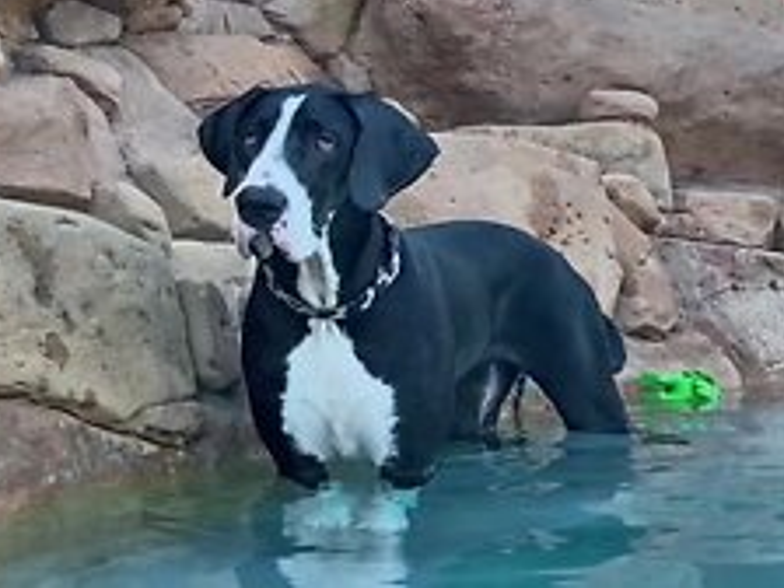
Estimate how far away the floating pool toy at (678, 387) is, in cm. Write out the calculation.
Endpoints: (637, 389), (722, 389)
True span ≈ 29.8 cm
Span in pixels = 722 - 637 = 85 px
Focal length ≈ 1860 px
Depth = focal length * true span / span in pixels = 1860 * 29.8 / 85 = 652.1 cm
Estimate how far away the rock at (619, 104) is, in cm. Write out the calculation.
Endpoints: (580, 103), (660, 108)
True span ≈ 33.7 cm
Span in pixels = sqrt((660 - 580)^2 + (108 - 103)^2) = 80 px
Depth = focal length * true span / span in pixels = 1860 * 33.7 / 80 = 783.5 cm
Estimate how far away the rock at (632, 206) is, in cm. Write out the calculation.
Endpoints: (603, 174), (659, 228)
True span ≈ 31.0 cm
Span in pixels = sqrt((659 - 603)^2 + (228 - 174)^2) = 78 px
Depth = focal length * true span / span in pixels = 1860 * 31.0 / 78 = 739.2 cm
